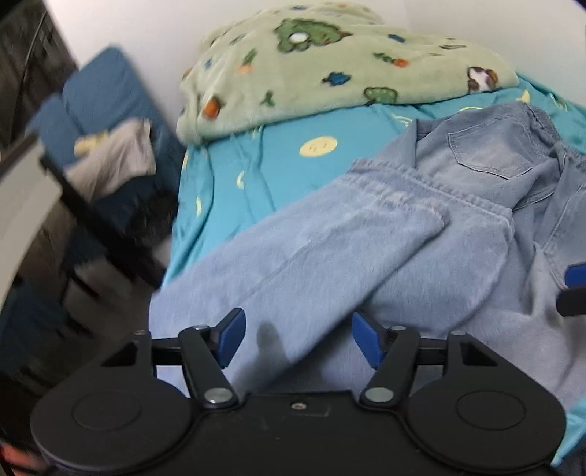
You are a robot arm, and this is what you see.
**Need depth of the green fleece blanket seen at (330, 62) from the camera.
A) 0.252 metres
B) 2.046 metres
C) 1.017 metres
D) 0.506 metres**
D

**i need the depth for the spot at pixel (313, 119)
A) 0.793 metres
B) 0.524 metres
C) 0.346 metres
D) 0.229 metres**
B

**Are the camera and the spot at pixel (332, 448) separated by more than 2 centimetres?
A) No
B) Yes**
B

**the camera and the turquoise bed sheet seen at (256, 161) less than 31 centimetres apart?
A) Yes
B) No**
B

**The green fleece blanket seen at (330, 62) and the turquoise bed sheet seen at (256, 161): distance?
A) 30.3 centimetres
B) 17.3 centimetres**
A

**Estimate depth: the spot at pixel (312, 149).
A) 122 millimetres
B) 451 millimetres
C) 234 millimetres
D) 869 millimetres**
B

